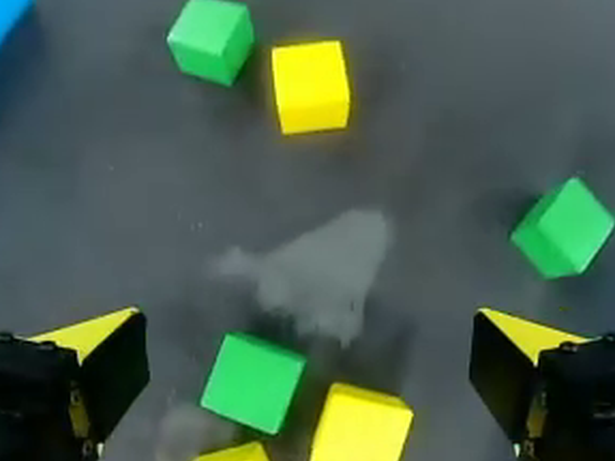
The depth at the bench seen at x=99, y=198 is 203 mm.
Measured in 3D, the distance from the bench seen at x=99, y=198 to the green cube seen at x=251, y=382 is 115 mm.
Depth-wise, of the green cube seen at x=251, y=382 and pixel x=412, y=18, the nearer is the green cube seen at x=251, y=382.
Comparing pixel x=369, y=423 with pixel x=545, y=110, the nearer to the camera is pixel x=369, y=423.
